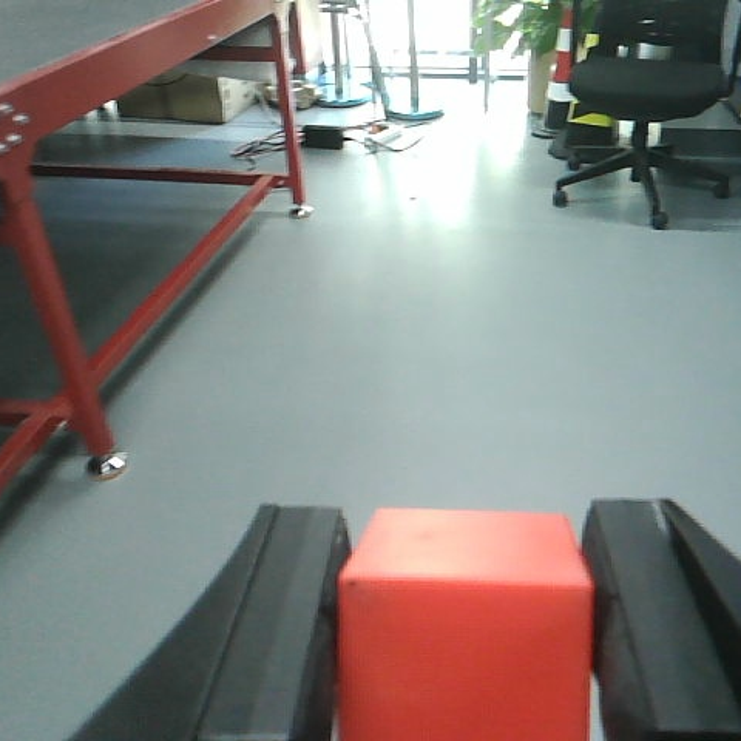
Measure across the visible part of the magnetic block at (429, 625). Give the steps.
Real size: about 3.1 cm
Endpoints: (340, 625), (590, 625)
Size in the image = 590 - 340 = 250 px
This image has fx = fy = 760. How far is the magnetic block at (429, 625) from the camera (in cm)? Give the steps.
Distance from the camera = focal length * real size / size in the image = 760 * 3.1 / 250 = 9.4 cm
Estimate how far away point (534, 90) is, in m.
3.67
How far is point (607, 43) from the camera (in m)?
2.83
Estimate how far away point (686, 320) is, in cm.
209.2
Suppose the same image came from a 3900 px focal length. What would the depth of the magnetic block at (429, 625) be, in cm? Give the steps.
Distance from the camera = focal length * real size / size in the image = 3900 * 3.1 / 250 = 48.4 cm
